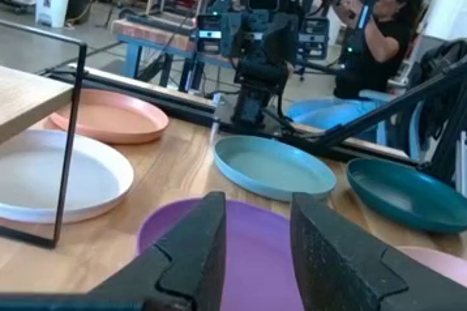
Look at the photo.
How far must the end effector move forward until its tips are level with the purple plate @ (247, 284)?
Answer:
8.4 inches
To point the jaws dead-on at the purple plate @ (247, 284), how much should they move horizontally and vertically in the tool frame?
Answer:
0.4 inches right / 7.7 inches down
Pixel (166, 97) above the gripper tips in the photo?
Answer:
yes
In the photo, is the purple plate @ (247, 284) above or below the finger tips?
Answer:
below
